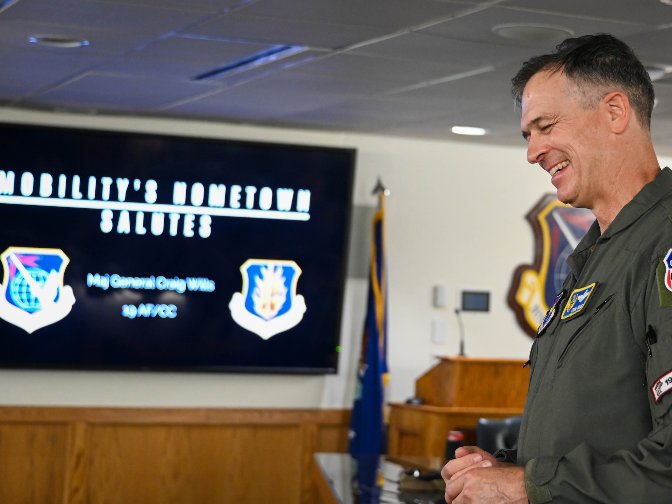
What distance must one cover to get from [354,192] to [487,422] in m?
2.12

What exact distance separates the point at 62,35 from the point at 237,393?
2.86m

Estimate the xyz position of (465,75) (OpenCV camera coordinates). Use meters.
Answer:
(0.57, -0.78, 3.88)

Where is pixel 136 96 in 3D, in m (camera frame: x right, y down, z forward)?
(-1.08, -0.84, 4.81)

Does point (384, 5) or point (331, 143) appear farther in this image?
point (331, 143)

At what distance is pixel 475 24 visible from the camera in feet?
9.93

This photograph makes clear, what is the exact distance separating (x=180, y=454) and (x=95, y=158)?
191 centimetres

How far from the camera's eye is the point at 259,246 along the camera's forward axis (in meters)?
5.51

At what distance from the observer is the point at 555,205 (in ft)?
20.5

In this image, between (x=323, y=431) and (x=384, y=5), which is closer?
(x=384, y=5)

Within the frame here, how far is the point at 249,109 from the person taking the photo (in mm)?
5096

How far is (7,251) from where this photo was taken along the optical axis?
515 centimetres

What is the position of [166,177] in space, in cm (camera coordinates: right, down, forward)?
(-103, -45, 535)

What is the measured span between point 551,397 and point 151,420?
4.59 meters

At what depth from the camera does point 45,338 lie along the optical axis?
524 cm

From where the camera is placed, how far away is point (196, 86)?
4.44m

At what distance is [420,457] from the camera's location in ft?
14.9

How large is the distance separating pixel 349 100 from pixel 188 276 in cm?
155

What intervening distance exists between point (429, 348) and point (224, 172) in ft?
6.09

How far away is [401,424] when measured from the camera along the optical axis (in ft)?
18.4

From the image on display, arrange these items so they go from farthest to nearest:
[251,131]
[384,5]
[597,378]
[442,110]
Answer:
[251,131], [442,110], [384,5], [597,378]

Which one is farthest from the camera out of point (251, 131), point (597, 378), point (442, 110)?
point (251, 131)

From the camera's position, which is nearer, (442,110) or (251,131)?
(442,110)
